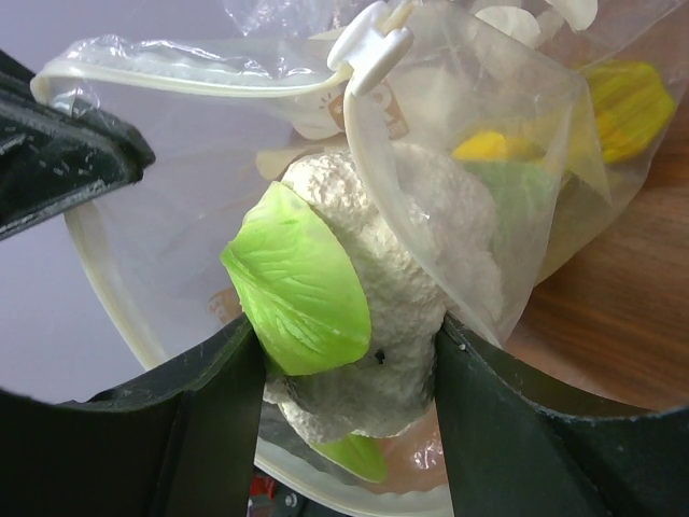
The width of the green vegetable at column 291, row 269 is 3.1 cm.
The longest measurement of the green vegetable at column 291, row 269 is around 5.1 cm.
